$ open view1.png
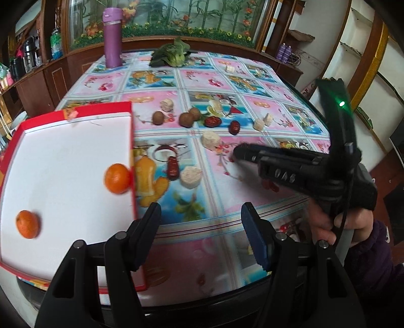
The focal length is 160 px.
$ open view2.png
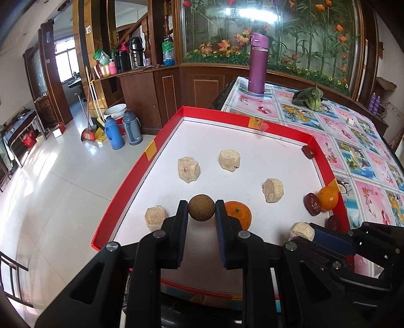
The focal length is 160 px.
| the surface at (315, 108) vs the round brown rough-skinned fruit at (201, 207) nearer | round brown rough-skinned fruit at (201, 207) |
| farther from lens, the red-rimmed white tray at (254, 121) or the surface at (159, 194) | red-rimmed white tray at (254, 121) |
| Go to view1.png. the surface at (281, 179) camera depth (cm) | 12 |
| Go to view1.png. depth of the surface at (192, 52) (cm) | 43 |
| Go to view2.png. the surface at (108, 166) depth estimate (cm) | 131 |
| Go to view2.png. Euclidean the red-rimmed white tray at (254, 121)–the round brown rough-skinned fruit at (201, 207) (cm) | 21 |
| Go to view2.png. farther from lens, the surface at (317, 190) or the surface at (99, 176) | surface at (99, 176) |
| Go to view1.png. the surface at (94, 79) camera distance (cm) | 32 |
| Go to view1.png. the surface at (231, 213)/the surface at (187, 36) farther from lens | surface at (187, 36) |
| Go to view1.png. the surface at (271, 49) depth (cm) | 122 |
